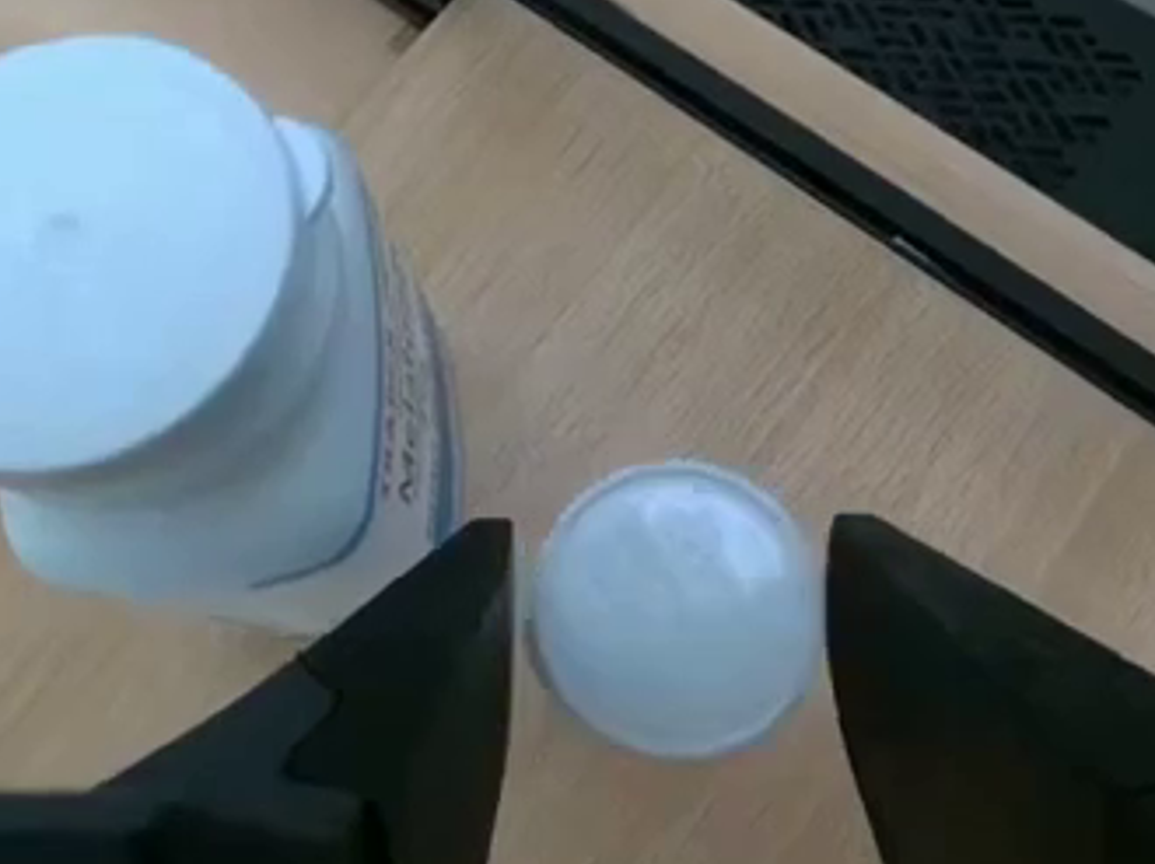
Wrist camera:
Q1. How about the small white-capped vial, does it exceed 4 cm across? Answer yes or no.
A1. No.

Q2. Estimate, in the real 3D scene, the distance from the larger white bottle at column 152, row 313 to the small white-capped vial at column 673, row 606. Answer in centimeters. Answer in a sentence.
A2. The distance from the larger white bottle to the small white-capped vial is 4.9 cm.

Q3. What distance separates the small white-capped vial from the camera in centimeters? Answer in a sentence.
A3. The camera's distance to the small white-capped vial comes out to 9.8 cm.

